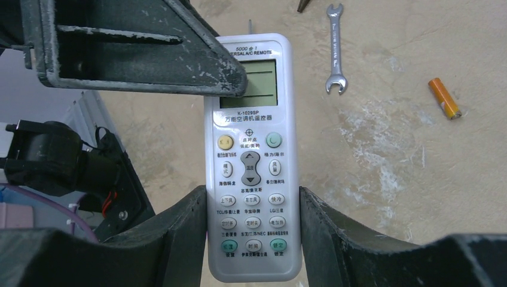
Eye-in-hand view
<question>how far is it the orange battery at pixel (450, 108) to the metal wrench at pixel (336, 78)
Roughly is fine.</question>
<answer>~119 millimetres</answer>
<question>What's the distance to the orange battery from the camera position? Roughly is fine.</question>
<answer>~235 millimetres</answer>
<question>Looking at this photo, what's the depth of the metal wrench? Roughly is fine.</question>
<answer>~305 millimetres</answer>
